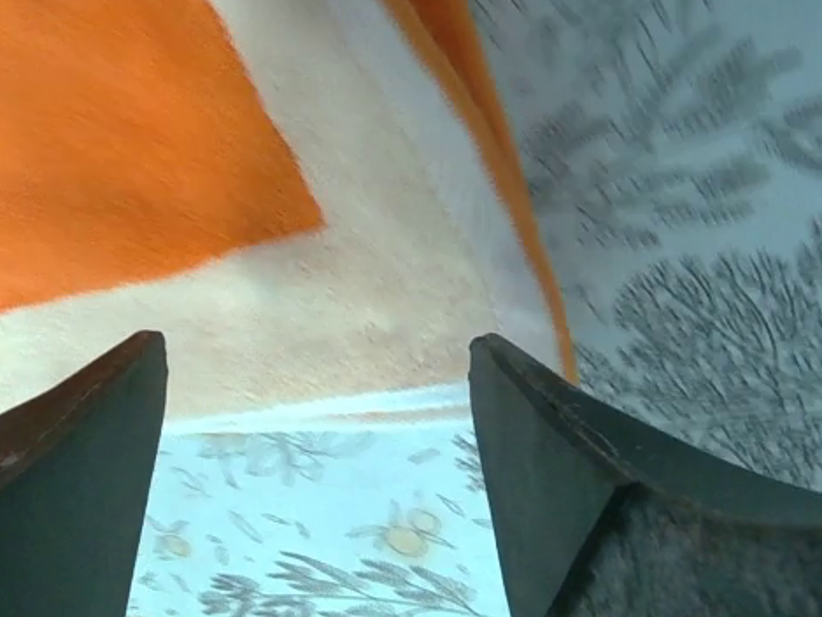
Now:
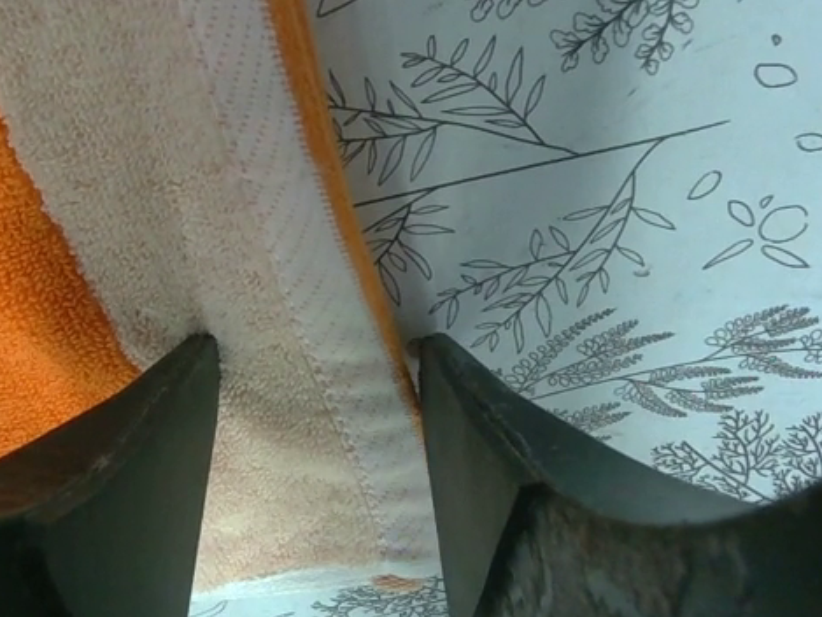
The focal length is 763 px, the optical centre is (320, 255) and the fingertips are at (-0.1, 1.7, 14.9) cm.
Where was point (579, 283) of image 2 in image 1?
out of view
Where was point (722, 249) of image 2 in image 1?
out of view
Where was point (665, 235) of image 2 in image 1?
out of view
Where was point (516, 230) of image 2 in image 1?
out of view
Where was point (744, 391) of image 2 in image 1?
out of view
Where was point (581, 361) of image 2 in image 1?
[697, 101]
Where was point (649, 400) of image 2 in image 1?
[790, 149]
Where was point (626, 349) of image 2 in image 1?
[748, 81]
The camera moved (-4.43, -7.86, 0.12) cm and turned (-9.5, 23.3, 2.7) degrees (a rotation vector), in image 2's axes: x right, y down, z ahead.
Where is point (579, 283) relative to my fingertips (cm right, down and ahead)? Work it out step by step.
In image 1: out of view, so can't triangulate
Depth by eye ≈ 14.3 cm
Right of the camera = (x − centre x) × depth / focal length = (579 − 320) × 14.3 / 763 = 4.9 cm
Down from the camera = (y − centre y) × depth / focal length = (283 − 255) × 14.3 / 763 = 0.5 cm
Offset = (right, down, depth) − fingertips = (4.9, 0.5, 14.3) − (-0.1, 1.7, 14.9) = (5.0, -1.2, -0.6) cm
Between the fingers? maybe
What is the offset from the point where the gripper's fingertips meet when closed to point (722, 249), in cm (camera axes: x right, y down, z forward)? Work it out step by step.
In image 1: out of view, so can't triangulate
Depth by eye ≈ 13.8 cm
Right of the camera = (x − centre x) × depth / focal length = (722 − 320) × 13.8 / 763 = 7.3 cm
Down from the camera = (y − centre y) × depth / focal length = (249 − 255) × 13.8 / 763 = -0.1 cm
Offset = (right, down, depth) − fingertips = (7.3, -0.1, 13.8) − (-0.1, 1.7, 14.9) = (7.4, -1.8, -1.1) cm
Between the fingers? no
